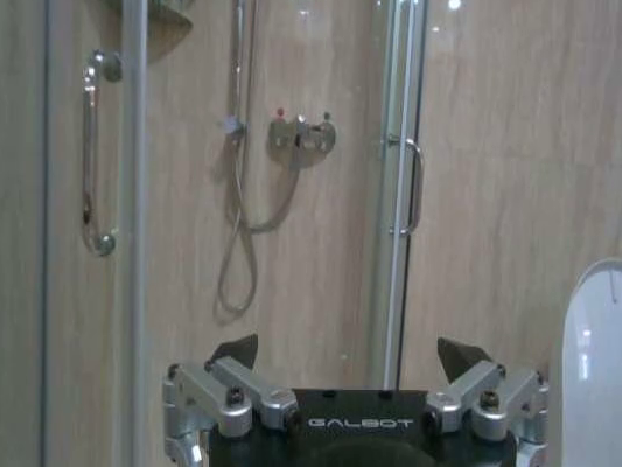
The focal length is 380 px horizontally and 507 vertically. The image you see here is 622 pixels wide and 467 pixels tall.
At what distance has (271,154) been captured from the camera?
46.81 inches

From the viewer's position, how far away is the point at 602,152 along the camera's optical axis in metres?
1.172

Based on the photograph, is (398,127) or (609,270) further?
(609,270)

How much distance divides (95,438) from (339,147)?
3.229ft

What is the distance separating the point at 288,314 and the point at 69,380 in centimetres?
60.2

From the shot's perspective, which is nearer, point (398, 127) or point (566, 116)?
point (398, 127)

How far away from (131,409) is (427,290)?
91.8 centimetres

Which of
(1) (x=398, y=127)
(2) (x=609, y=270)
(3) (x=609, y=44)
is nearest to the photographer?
(1) (x=398, y=127)

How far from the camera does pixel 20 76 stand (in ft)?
2.682

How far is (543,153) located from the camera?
3.856ft

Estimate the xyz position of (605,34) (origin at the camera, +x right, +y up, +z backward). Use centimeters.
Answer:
(93.7, 47.4, -114.9)

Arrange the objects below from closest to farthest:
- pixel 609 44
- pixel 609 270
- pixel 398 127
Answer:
pixel 398 127 < pixel 609 270 < pixel 609 44

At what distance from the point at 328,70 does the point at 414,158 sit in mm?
488

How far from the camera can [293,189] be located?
119.4cm

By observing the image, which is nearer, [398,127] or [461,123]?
[398,127]

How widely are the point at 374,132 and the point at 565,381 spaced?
0.693 meters

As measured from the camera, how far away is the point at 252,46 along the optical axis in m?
1.172

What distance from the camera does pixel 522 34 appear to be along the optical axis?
1.154m

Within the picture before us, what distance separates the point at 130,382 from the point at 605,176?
54.65 inches

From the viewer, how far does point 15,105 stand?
0.810 m

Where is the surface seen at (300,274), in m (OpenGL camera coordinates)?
(-0.028, -0.096, -1.207)

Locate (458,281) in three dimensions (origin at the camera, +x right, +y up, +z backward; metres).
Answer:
(0.475, -0.116, -1.201)

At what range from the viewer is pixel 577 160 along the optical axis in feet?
3.853
